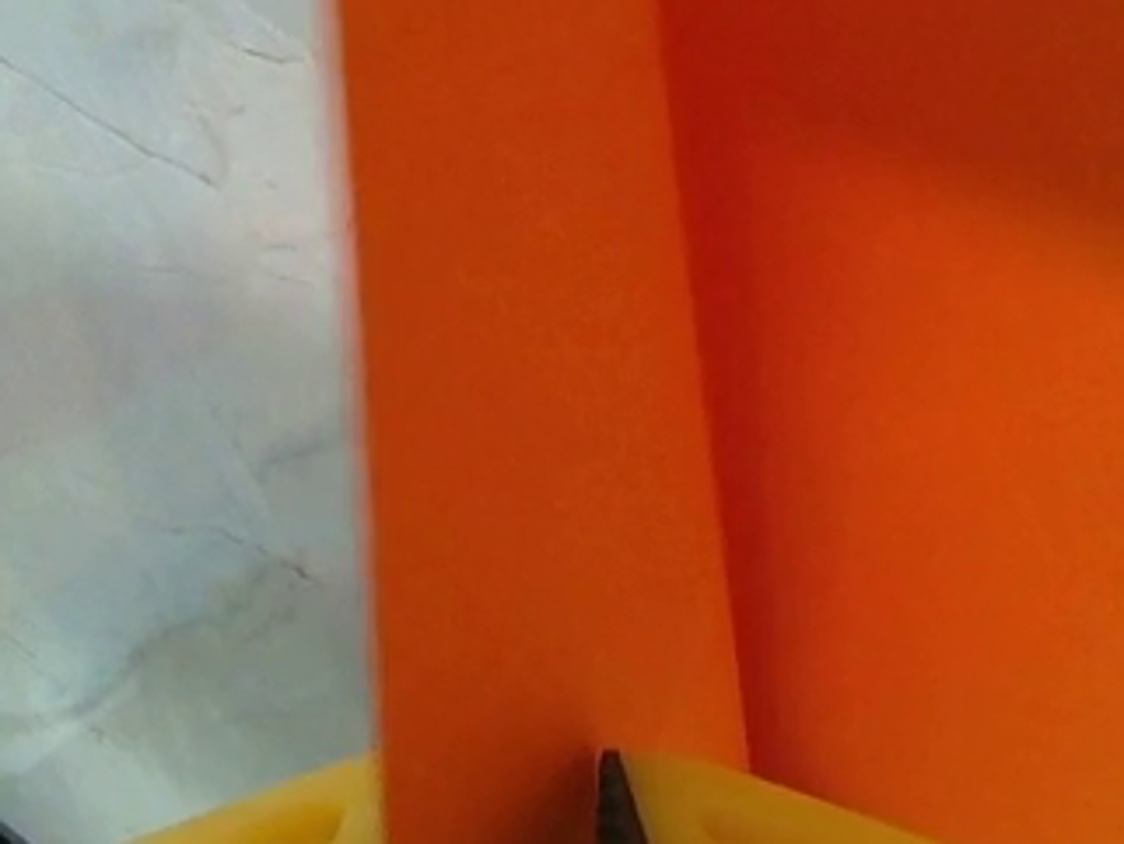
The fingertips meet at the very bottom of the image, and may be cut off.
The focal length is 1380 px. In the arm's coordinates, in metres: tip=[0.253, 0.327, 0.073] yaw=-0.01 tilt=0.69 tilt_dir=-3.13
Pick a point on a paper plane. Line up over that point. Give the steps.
Paper plane: at (1076, 229)
Going straight down, the gripper lands at: (900, 454)
Gap right in the picture ~ 0.012 m
Gap up in the picture ~ 0.026 m
Picture right, in the arm's axes = (cos(yaw), sin(yaw)) = (cos(-0.01), sin(-0.01)) = (1.000, -0.010)
Picture up, in the arm's axes = (-sin(yaw), cos(yaw)) = (0.010, 1.000)
Move = gap right * picture right + gap up * picture up = 0.012 * (1.000, -0.010) + 0.026 * (0.010, 1.000) = (0.012, 0.026) m
Goal = tip + move = (0.253, 0.327) + (0.012, 0.026) = (0.265, 0.353) m
Length of the move = sqrt(0.012**2 + 0.026**2) = 0.029 m
Lined up already (within 0.02 m)? 0.029 >= 0.02, so no
